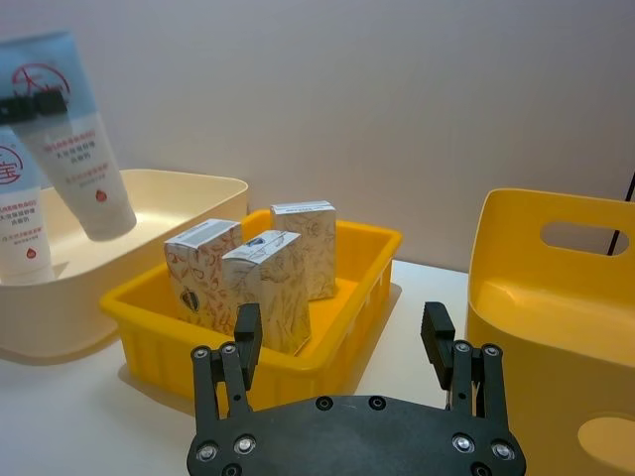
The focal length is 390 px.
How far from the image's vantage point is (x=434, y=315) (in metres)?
0.16

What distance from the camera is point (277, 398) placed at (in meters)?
0.24

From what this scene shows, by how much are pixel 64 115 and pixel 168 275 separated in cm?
15.4

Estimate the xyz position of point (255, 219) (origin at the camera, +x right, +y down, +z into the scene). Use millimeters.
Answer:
(-75, -21, 460)

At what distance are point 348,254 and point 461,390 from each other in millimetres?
317

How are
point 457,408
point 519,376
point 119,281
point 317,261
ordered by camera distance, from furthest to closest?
1. point 317,261
2. point 119,281
3. point 519,376
4. point 457,408

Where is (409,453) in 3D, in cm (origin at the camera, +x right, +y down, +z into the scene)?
(2.5, 5.9, 10.6)

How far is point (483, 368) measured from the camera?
5.53 inches

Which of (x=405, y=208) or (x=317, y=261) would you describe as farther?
(x=405, y=208)

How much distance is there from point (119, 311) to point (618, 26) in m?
0.49

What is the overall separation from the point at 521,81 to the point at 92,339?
1.583ft

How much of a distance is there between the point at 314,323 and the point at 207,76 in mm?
380

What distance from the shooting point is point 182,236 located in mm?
320

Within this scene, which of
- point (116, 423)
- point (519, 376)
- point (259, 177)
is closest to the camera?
point (519, 376)

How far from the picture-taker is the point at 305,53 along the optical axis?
47.7 centimetres

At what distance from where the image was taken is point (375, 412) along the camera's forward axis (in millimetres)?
117

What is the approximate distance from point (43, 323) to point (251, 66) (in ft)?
1.25

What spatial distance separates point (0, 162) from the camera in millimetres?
382

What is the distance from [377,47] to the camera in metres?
0.44

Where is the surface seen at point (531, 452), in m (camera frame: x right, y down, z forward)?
(0.111, 0.112, 0.201)

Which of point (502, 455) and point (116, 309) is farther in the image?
point (116, 309)

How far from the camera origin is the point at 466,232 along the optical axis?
0.48 m

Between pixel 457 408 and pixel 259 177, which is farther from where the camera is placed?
pixel 259 177
